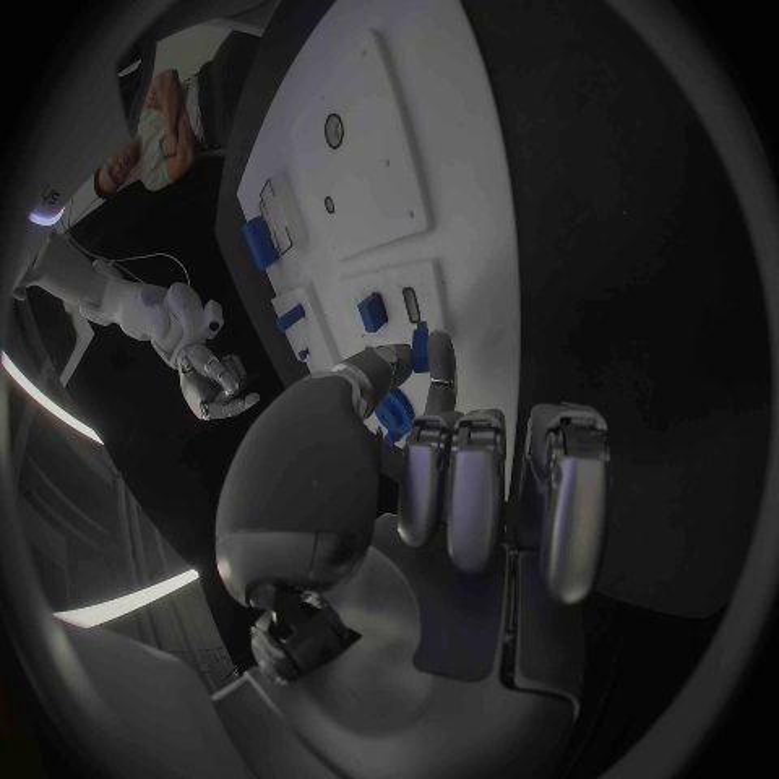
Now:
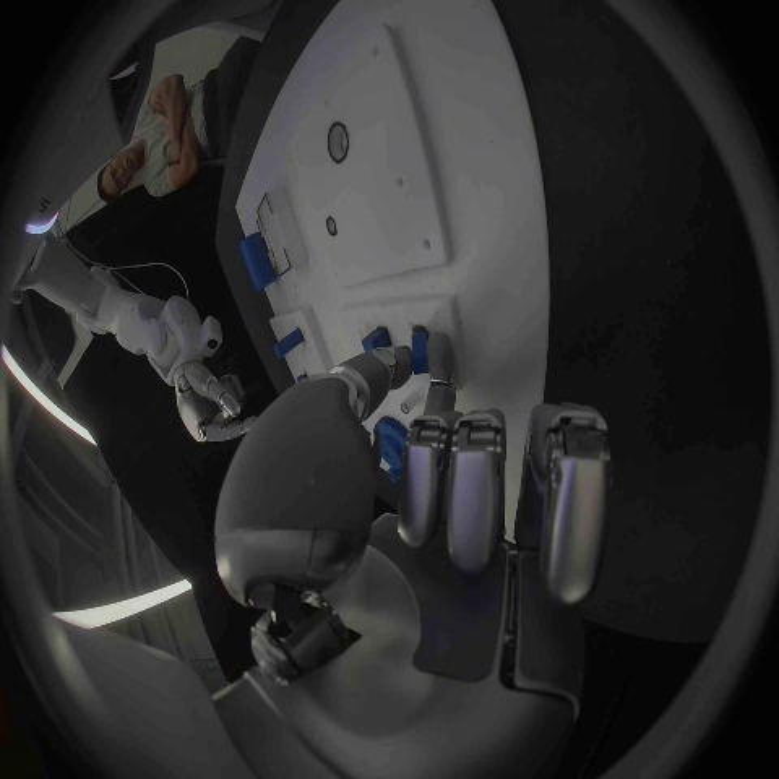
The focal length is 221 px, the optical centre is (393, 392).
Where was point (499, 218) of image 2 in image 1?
[471, 188]
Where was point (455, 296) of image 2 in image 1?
[437, 259]
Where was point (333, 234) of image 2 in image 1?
[331, 212]
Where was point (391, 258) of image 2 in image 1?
[382, 230]
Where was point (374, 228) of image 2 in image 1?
[366, 204]
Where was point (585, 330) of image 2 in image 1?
[553, 281]
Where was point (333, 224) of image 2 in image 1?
[331, 203]
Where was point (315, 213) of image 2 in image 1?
[314, 195]
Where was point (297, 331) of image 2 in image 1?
[299, 307]
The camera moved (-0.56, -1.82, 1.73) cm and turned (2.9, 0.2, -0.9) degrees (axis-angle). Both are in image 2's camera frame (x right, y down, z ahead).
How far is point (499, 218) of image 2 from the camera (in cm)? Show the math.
Same point in image 1: (471, 188)
Lens distortion: too large to triangulate
Estimated depth ~ 8.3 cm
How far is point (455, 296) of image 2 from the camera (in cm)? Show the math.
Same point in image 1: (437, 259)
Lens distortion: too large to triangulate
Estimated depth ~ 11.9 cm
